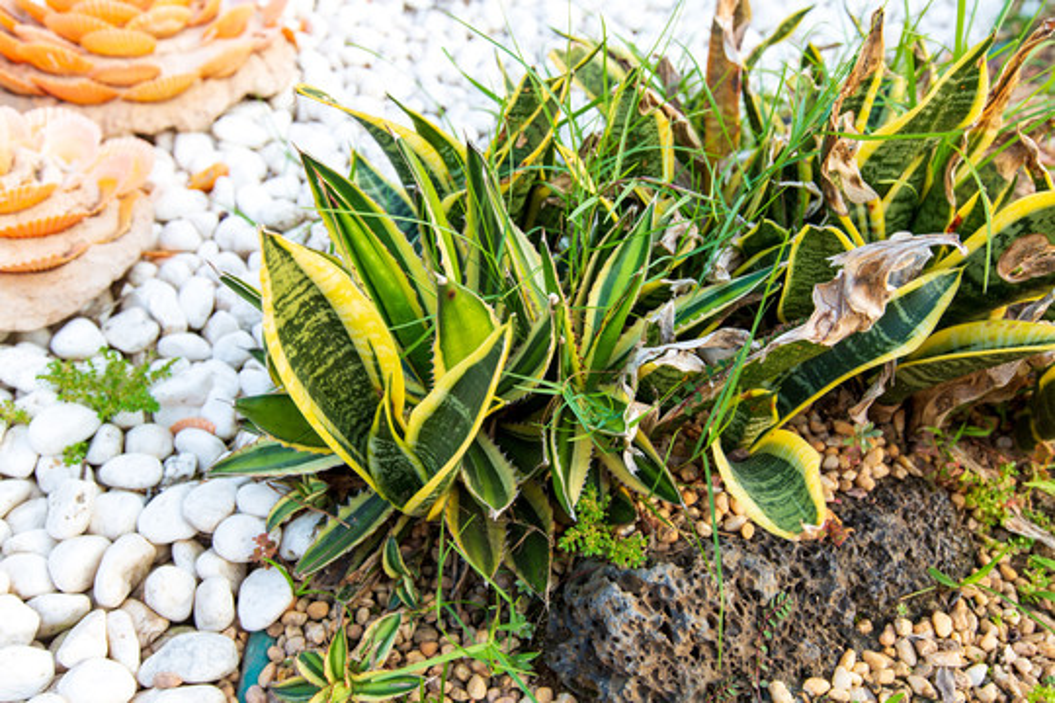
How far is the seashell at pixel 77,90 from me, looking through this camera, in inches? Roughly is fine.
around 33 in

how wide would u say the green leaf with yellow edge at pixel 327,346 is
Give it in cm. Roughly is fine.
around 6 cm

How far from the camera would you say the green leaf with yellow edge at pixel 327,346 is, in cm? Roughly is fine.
around 55 cm

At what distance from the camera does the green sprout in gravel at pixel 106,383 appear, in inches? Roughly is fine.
around 28 in

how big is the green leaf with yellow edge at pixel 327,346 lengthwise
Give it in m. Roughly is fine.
around 0.12 m

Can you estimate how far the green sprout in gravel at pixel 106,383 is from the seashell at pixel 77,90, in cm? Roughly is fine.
around 25 cm

